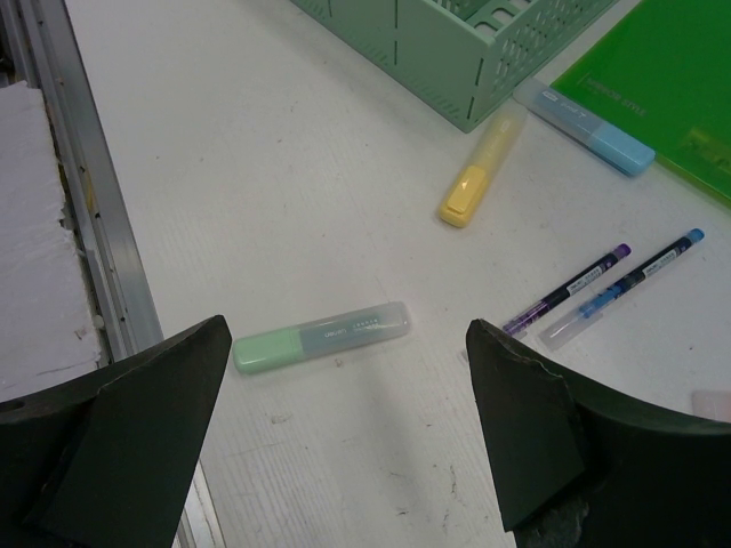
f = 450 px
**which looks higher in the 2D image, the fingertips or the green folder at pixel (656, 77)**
The green folder at pixel (656, 77).

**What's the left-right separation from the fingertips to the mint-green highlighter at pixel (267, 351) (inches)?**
Left 2.3 in.

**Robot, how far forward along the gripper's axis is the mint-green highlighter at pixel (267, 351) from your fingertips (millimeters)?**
70 mm.

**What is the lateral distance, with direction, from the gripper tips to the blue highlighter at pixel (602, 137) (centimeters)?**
Right 18.5 cm.

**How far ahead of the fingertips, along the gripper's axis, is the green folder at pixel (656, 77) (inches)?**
11.1 in.

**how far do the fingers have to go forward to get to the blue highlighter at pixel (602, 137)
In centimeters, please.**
21.7 cm.

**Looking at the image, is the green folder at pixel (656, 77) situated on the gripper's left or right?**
Right.

